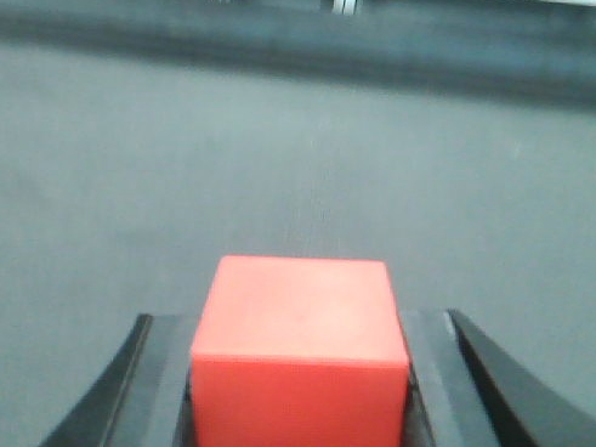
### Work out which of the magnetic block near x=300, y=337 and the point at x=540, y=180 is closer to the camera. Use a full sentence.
Between the magnetic block near x=300, y=337 and the point at x=540, y=180, the one closer to the camera is the magnetic block near x=300, y=337.

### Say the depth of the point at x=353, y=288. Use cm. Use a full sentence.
The camera is separated from the point at x=353, y=288 by 10.5 centimeters.

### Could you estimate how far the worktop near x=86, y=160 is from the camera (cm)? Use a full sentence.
The worktop near x=86, y=160 has a depth from the camera of 64.0 centimeters.

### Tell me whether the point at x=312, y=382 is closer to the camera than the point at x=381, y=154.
yep

